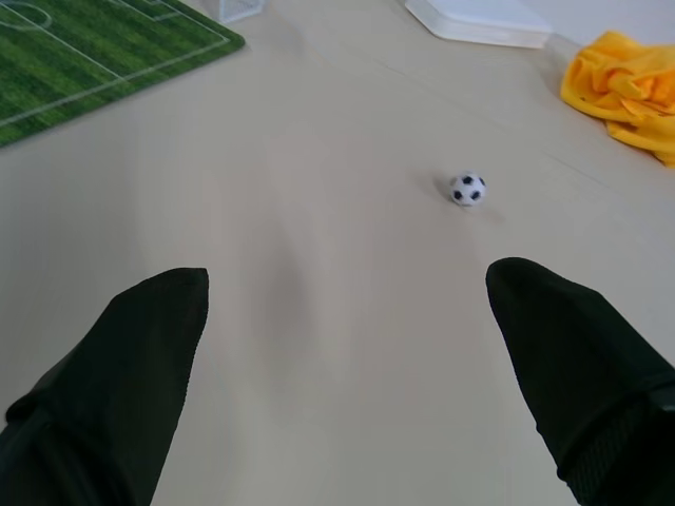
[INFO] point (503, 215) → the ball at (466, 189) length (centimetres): 4.1
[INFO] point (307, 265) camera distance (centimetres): 21.2
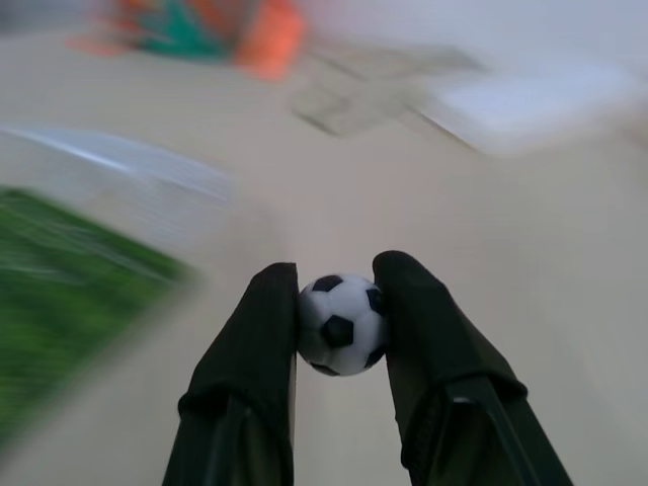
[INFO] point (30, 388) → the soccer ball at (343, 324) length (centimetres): 17.6
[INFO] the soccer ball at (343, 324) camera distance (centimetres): 7.6
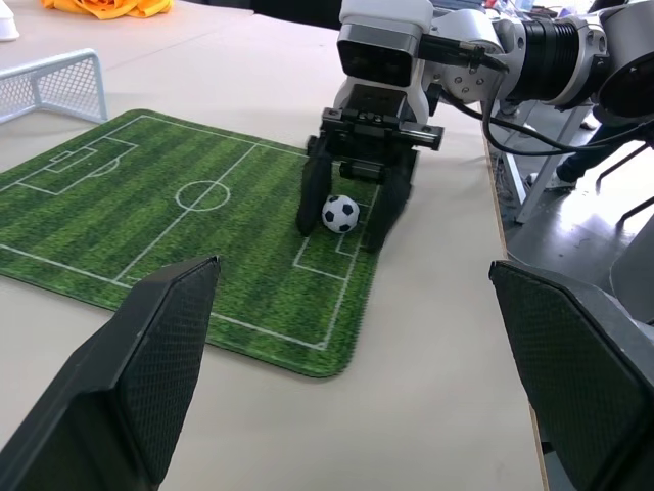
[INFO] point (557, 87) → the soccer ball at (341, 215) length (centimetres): 20.3
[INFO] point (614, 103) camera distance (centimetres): 30.1
